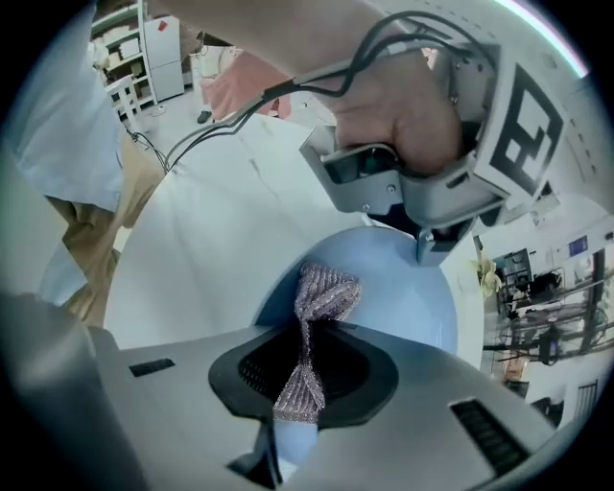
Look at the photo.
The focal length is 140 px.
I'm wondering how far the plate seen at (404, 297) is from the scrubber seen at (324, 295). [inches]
approx 4.2 in

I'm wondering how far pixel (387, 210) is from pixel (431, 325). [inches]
approx 6.8 in

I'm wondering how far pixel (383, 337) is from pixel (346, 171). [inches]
approx 3.8 in

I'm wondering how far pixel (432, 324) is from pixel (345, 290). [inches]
approx 5.9 in

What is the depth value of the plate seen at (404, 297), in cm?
About 14.4 cm from the camera.

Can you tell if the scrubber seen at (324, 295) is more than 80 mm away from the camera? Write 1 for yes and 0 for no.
1

